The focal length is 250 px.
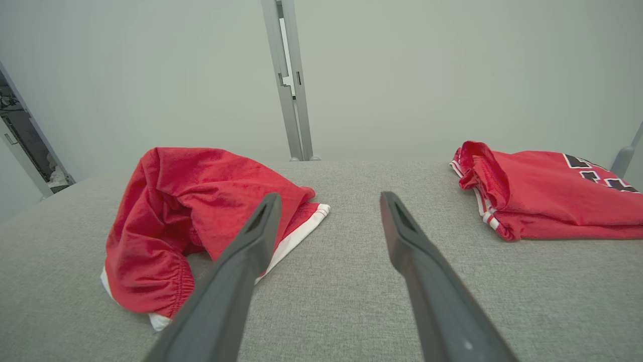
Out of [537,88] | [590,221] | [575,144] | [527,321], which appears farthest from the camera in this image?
[575,144]

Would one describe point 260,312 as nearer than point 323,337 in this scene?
No

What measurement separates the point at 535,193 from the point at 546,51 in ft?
1.890

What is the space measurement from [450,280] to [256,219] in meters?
0.066

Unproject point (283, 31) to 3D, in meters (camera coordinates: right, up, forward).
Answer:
(-0.103, 0.400, 0.664)

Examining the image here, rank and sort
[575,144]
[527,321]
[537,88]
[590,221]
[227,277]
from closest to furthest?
1. [227,277]
2. [527,321]
3. [590,221]
4. [537,88]
5. [575,144]

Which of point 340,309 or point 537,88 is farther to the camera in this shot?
point 537,88

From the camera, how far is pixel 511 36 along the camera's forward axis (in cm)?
59.1

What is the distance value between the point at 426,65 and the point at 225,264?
2.396 ft

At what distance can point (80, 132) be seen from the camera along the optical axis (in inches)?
34.99

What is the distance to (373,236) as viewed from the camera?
276mm

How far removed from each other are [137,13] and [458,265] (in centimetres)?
95.9

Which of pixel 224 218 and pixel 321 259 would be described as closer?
pixel 224 218

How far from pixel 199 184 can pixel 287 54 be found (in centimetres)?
58.0

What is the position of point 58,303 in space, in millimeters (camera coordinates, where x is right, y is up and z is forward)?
(-276, -130, 244)

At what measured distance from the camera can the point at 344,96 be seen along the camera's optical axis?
715 mm

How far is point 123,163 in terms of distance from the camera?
93.3cm

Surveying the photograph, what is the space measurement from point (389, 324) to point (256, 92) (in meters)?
0.712

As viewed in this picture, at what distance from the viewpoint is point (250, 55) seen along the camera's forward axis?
0.696m

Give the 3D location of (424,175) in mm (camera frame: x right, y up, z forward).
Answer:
(162, 8, 390)

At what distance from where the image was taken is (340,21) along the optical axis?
2.055 ft

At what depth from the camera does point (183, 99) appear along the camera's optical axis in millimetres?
781

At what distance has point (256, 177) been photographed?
0.275 meters
